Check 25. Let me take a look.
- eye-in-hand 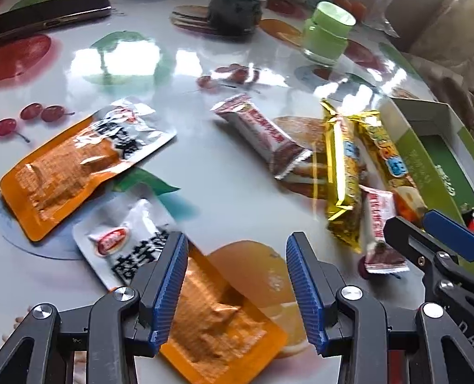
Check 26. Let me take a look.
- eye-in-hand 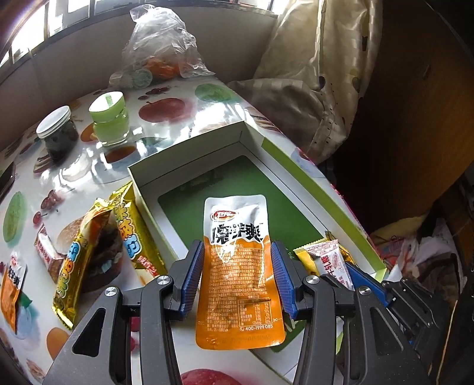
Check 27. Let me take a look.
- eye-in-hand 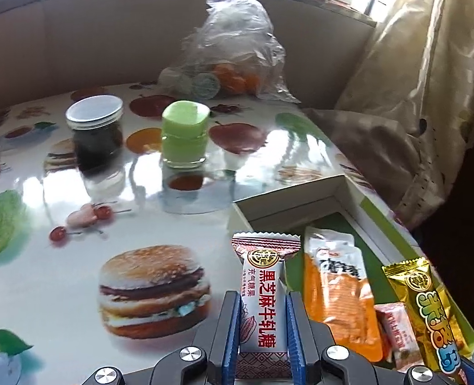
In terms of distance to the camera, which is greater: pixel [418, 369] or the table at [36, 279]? table at [36, 279]
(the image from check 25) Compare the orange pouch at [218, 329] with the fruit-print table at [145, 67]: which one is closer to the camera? orange pouch
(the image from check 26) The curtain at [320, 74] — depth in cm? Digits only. 38.1
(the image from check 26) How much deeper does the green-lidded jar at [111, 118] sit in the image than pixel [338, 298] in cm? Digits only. 11.6
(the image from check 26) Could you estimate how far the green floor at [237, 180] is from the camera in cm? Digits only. 20.3
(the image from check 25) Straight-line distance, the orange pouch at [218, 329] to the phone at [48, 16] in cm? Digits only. 34.3
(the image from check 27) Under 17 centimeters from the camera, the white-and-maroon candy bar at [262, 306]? yes
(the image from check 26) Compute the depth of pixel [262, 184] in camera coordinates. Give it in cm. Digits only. 20.6
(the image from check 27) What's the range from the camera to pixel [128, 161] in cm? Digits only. 31.7
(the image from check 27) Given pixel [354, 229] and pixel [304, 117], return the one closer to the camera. pixel [354, 229]
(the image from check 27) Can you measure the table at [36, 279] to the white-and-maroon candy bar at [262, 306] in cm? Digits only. 20.8
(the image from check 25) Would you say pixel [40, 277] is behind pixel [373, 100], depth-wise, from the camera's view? no
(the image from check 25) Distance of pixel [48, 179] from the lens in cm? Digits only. 14.4
